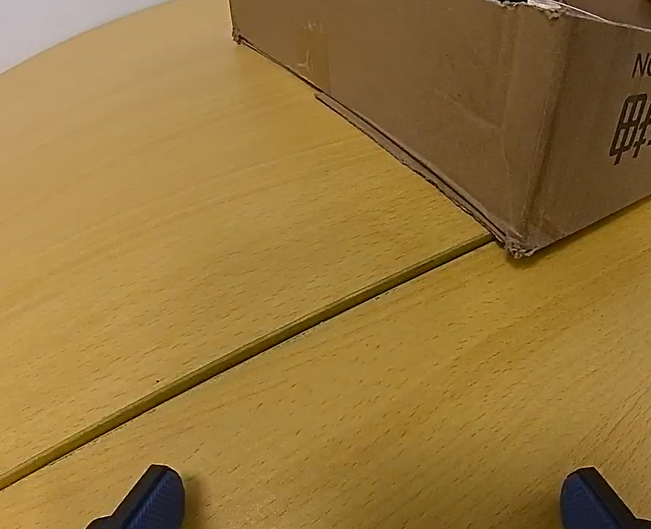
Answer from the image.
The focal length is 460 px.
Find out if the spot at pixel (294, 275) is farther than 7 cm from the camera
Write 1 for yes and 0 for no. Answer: 1
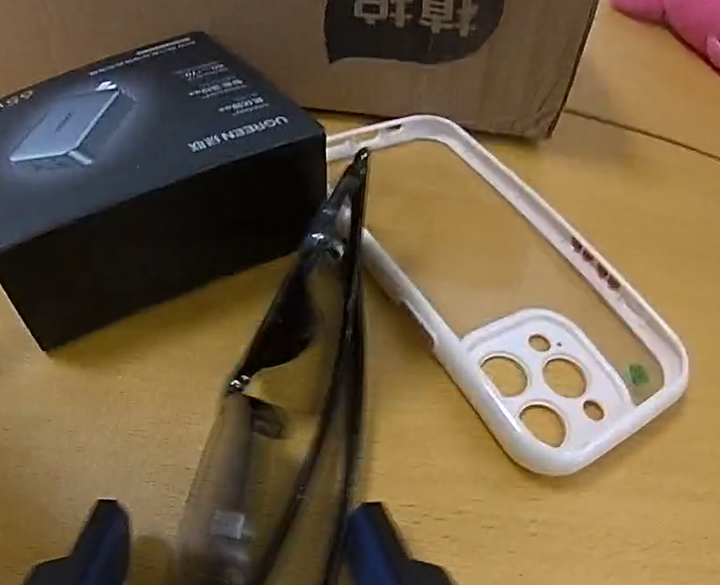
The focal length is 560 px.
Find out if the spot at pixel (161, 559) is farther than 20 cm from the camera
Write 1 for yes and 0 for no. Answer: 0
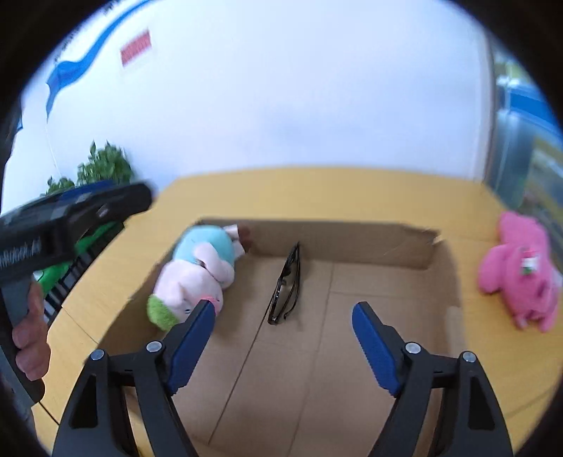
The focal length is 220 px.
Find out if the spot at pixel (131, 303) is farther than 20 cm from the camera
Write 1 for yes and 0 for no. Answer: 1
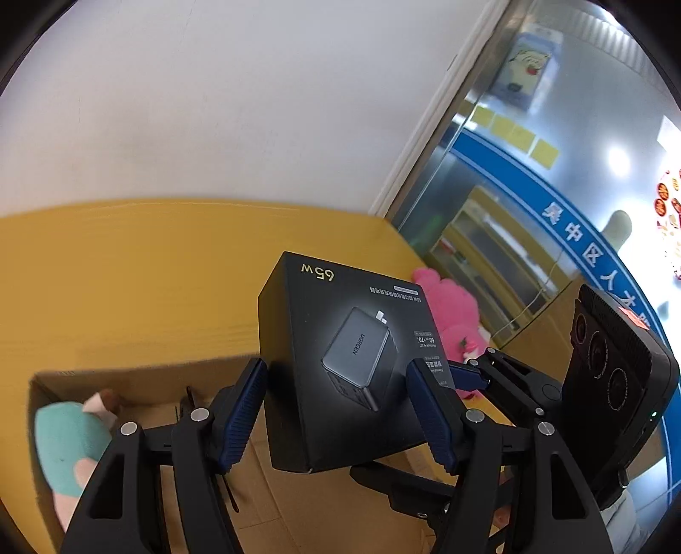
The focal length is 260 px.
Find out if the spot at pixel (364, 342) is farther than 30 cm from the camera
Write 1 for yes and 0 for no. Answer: 0
